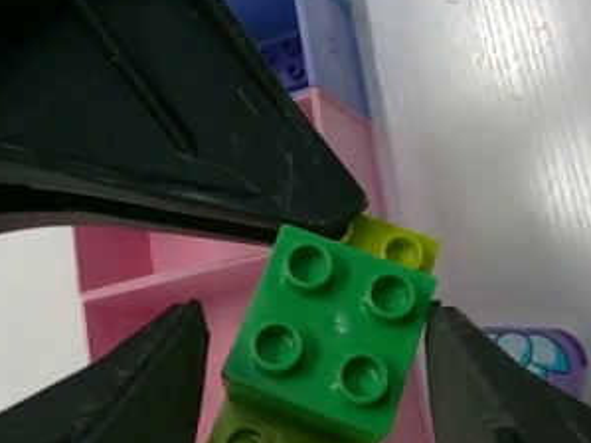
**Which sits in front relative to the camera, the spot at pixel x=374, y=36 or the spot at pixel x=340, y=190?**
the spot at pixel x=340, y=190

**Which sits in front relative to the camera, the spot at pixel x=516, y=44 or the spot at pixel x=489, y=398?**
the spot at pixel x=489, y=398

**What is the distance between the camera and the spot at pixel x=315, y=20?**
40.3 centimetres

